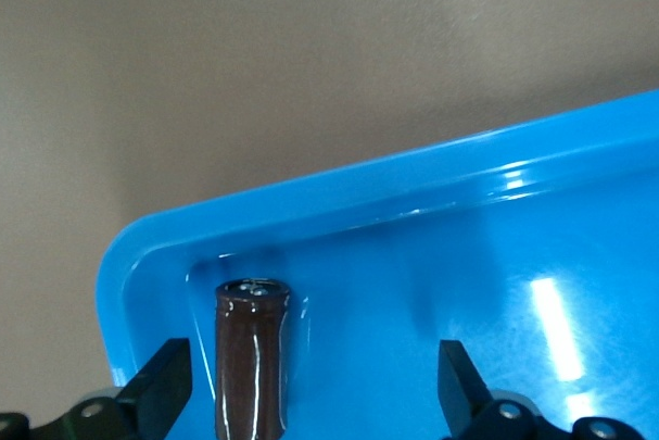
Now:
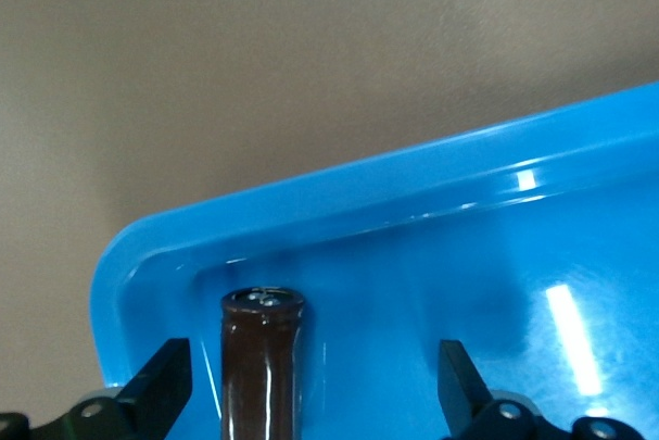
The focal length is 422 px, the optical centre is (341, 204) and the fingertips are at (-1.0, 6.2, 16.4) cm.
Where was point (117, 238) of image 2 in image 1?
[120, 235]
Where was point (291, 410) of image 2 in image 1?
[278, 389]
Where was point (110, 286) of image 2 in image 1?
[114, 277]
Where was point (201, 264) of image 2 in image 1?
[196, 258]
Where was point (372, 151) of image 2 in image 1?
[355, 157]
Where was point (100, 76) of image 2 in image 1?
[102, 83]
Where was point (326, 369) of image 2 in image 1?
[310, 351]
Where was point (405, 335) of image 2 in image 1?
[390, 322]
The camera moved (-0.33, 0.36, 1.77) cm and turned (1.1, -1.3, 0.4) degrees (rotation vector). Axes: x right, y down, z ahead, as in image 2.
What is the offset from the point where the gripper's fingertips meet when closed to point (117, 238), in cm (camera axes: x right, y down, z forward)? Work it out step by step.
In image 1: (120, 235)
Lens distortion: small
Without the rotation = (120, 235) rotated by (-1.1, 1.3, -0.4) degrees = (132, 244)
Shift in x = 132 - 117 = 15 px
Pixels from centre = 132 - 341 = -209 px
Depth = (focal length * move right - pixels from centre * move ahead) / shift = (422 * (-0.33) - (-209) * 1.77) / 15 = (-139.26 - (-369.93)) / 15 = 230.67 / 15 = 15.4 cm
Right of the camera = (x - centre x) * depth / focal length = (117 - 341) * 15.4 / 422 = -8.2 cm
Down from the camera = (y - centre y) * depth / focal length = (238 - 204) * 15.4 / 422 = 1.2 cm
Offset = (right, down, depth) - fingertips = (-8.2, 1.2, 15.4) - (-1.0, 6.2, 16.4) = (-7.2, -5.0, -1.0) cm
Is that point where the fingertips would close? no
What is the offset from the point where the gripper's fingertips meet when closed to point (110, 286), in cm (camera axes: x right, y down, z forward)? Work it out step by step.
In image 1: (114, 277)
Lens distortion: small
Without the rotation = (114, 277) rotated by (-1.1, 1.3, -0.4) degrees = (126, 286)
Shift in x = 126 - 110 = 16 px
Pixels from centre = 126 - 341 = -215 px
Depth = (focal length * move right - pixels from centre * move ahead) / shift = (422 * (-0.33) - (-215) * 1.77) / 16 = (-139.26 - (-380.55)) / 16 = 241.29 / 16 = 15.1 cm
Right of the camera = (x - centre x) * depth / focal length = (110 - 341) * 15.1 / 422 = -8.3 cm
Down from the camera = (y - centre y) * depth / focal length = (286 - 204) * 15.1 / 422 = 2.9 cm
Offset = (right, down, depth) - fingertips = (-8.3, 2.9, 15.1) - (-1.0, 6.2, 16.4) = (-7.3, -3.3, -1.3) cm
Is that point where the fingertips would close? no
